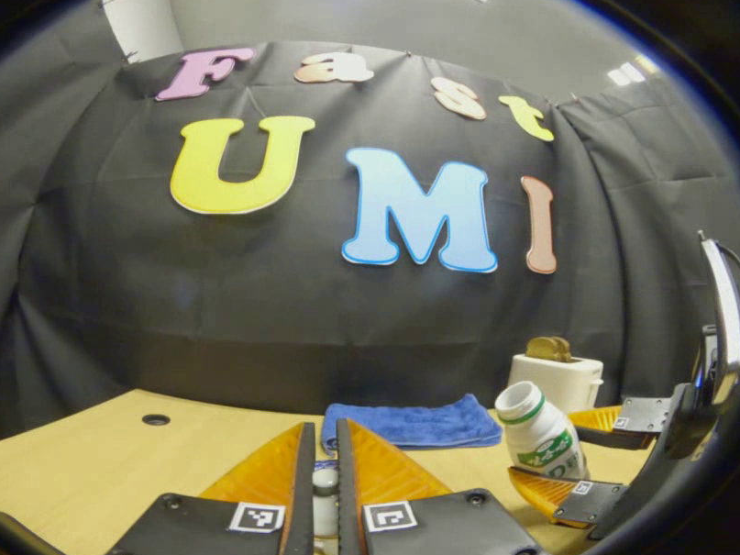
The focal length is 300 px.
Which is closest to the camera between pixel (190, 390) and the lid at (325, 481)?
Answer: lid at (325, 481)
How far away does pixel (249, 116) sit from the point where this was shot in cm? Leave out the unit.
Answer: 63.8
How far from the camera would you say pixel (192, 183) is in cm? Leave out the unit.
Answer: 56.3
Any idea how far pixel (192, 183) is from the lid at (325, 481) in cm? Leave out the unit.
Answer: 71.3
Kindly provide the distance between pixel (249, 116) and pixel (190, 390). In cm, please. Leave out the unit.
Answer: 81.5
what's the real distance pixel (390, 246) to pixel (284, 109)
In cm, please. Leave out the unit.
Answer: 52.4
What's the distance to pixel (457, 328) from the camera position in cm? Leave out the unit.
Answer: 65.0
